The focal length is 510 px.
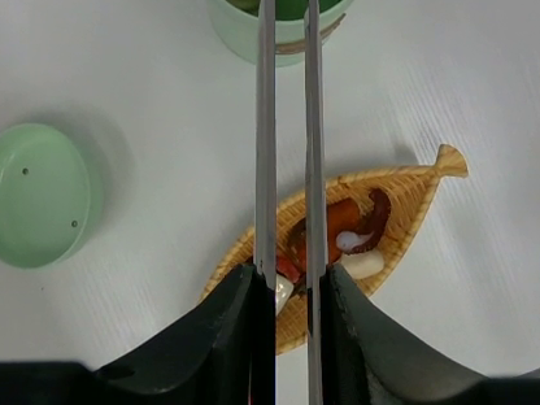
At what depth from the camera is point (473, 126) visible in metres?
0.426

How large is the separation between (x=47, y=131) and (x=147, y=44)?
10.5 cm

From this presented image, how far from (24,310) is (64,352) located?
0.050 m

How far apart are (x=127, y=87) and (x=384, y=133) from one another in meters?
0.216

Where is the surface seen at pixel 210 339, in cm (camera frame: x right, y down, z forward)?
(-1.0, 2.4, 9.0)

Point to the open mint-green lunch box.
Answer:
(243,31)

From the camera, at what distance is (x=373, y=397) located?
0.064 meters

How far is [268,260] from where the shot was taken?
5.37 inches

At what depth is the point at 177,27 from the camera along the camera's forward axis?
16.26 inches

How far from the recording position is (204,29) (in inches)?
16.28

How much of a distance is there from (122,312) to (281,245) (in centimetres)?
15.1

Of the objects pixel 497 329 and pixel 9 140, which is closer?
pixel 9 140

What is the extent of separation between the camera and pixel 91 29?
412mm

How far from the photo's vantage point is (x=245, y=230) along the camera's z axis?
40.7 centimetres

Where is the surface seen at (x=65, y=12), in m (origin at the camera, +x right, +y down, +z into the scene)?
(-0.163, -0.152, 0.411)

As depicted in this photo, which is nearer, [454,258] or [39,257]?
[39,257]

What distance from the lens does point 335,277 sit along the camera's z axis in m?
0.130

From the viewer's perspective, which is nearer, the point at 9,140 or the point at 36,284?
the point at 9,140
